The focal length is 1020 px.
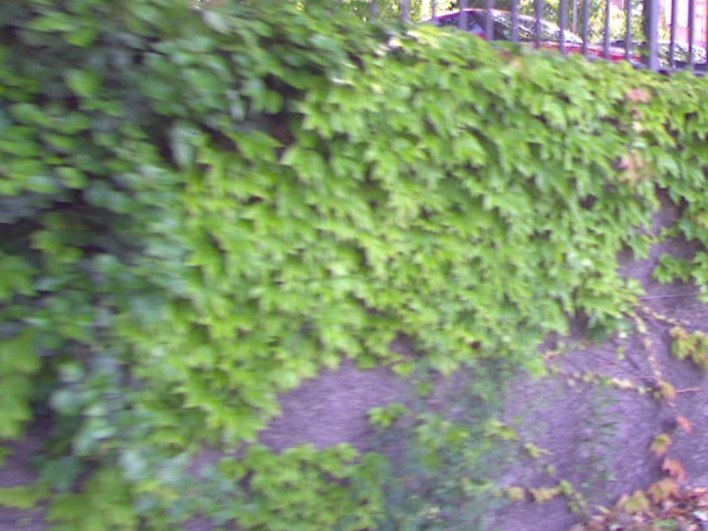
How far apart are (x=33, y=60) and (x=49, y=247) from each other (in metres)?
0.45

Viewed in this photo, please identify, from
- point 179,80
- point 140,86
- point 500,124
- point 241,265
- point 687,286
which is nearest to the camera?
point 140,86

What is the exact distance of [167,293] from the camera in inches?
110

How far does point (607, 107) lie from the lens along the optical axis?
3917mm

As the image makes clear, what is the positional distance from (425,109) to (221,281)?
869 millimetres

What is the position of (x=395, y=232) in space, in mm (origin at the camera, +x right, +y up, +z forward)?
(144, 105, 3395)

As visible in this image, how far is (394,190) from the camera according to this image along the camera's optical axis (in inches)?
132

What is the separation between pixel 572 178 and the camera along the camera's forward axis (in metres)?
3.68

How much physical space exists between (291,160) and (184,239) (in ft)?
1.33

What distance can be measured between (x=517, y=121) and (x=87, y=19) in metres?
1.61

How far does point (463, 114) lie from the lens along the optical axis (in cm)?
344

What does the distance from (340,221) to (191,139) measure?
21.9 inches

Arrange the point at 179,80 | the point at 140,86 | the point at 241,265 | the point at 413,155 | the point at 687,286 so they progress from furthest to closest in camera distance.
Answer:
1. the point at 687,286
2. the point at 413,155
3. the point at 241,265
4. the point at 179,80
5. the point at 140,86

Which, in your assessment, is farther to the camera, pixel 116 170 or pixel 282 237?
pixel 282 237

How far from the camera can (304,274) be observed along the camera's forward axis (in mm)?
3148

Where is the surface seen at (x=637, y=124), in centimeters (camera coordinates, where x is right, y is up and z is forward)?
(111, 53, 386)

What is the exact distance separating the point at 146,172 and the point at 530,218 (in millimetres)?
1575

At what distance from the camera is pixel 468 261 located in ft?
11.7

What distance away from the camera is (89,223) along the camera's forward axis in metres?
2.72

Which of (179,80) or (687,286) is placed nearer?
(179,80)

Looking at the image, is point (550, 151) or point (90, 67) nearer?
point (90, 67)

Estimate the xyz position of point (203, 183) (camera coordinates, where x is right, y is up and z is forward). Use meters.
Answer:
(-0.42, 0.23, 2.99)

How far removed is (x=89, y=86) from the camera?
8.45 ft
